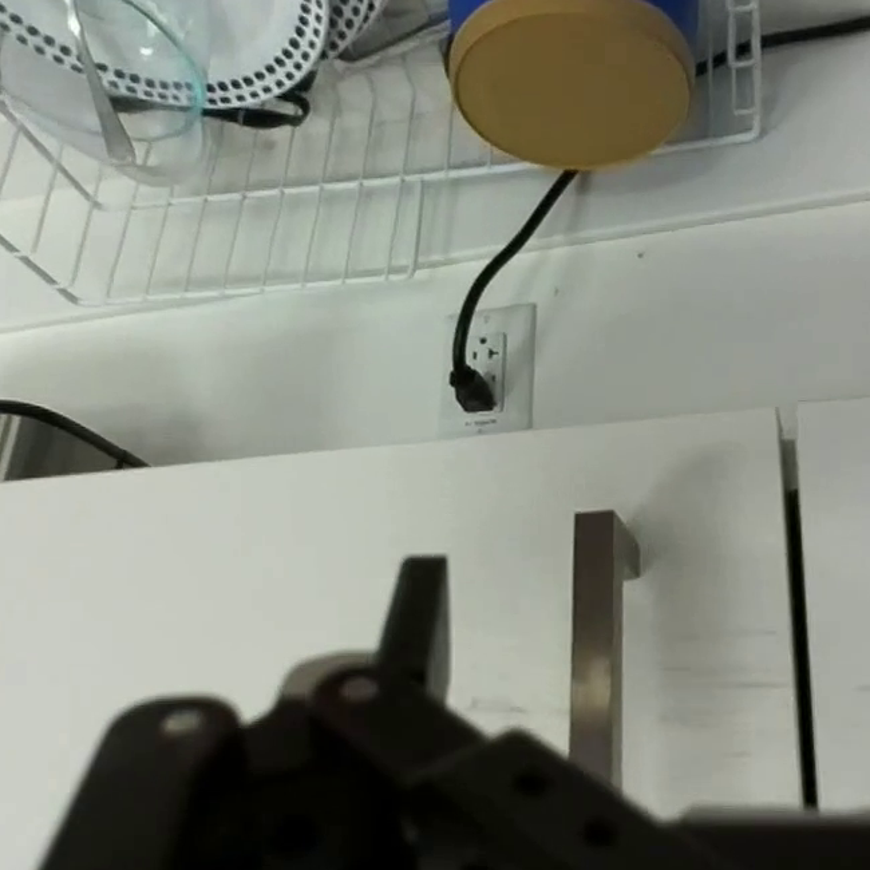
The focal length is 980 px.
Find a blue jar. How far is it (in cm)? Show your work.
Location: (572, 82)
Opposite edges: (451, 85), (692, 85)
Apparent span = 692 - 451 = 241 px
Actual span ≈ 15.0 cm
Distance from the camera = focal length × actual span / apparent span = 980 × 15.0 / 241 = 61.0 cm
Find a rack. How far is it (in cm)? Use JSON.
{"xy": [253, 190], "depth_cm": 87.2}
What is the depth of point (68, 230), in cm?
92.8
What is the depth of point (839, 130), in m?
0.721
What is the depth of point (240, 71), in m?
0.698
